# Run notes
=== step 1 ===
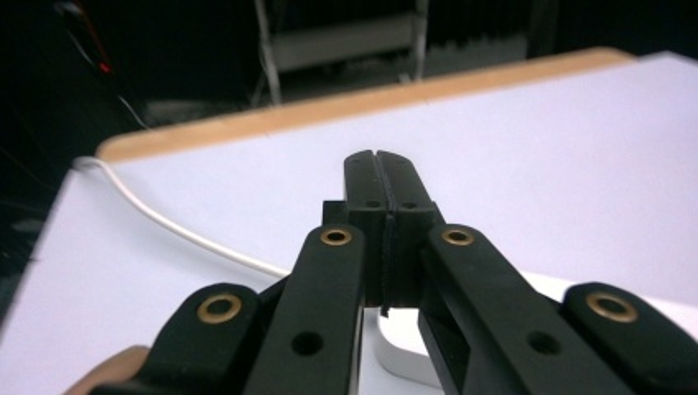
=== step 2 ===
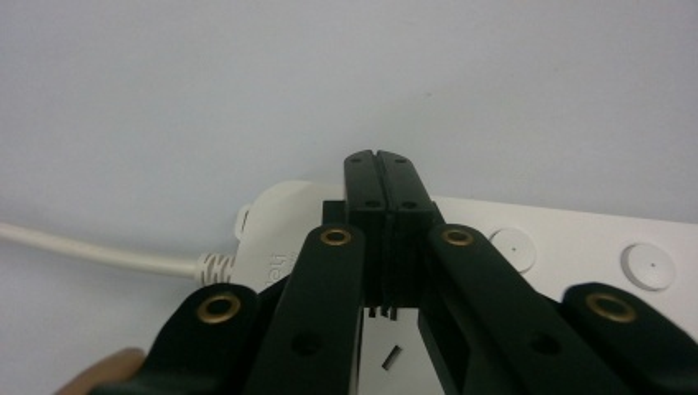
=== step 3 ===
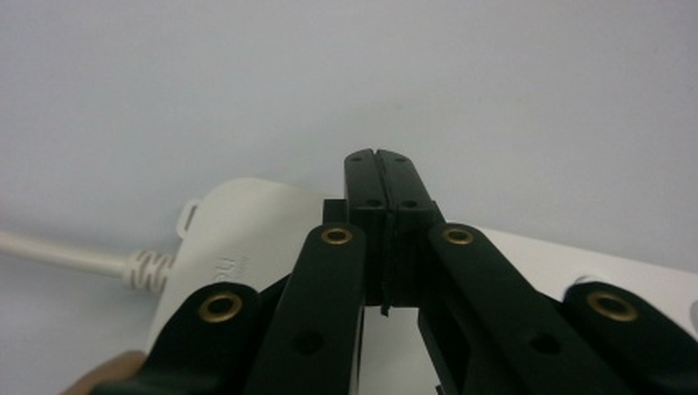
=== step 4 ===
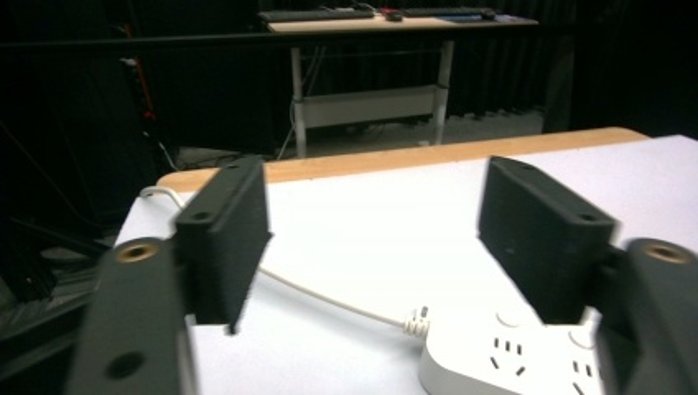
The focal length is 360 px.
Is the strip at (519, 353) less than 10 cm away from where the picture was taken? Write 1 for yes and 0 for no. 0
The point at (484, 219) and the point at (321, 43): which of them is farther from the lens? the point at (321, 43)
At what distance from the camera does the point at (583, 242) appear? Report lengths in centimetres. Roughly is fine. around 7 cm
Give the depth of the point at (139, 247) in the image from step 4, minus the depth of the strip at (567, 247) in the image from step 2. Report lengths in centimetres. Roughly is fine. -5 cm
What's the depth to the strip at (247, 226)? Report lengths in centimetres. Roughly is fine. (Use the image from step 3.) around 11 cm
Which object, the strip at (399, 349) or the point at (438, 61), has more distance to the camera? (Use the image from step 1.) the point at (438, 61)
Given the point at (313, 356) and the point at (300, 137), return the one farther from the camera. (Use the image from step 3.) the point at (300, 137)
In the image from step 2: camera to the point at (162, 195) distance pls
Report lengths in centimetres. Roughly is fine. around 16 cm
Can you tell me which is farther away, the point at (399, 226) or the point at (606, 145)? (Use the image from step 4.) the point at (606, 145)
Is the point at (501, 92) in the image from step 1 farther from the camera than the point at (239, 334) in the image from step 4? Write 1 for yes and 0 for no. 1
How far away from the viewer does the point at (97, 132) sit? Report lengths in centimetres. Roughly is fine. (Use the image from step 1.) around 122 cm
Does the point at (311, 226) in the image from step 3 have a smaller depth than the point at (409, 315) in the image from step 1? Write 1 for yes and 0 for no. 1
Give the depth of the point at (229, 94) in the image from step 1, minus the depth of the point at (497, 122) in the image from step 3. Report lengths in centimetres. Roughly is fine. 178 cm
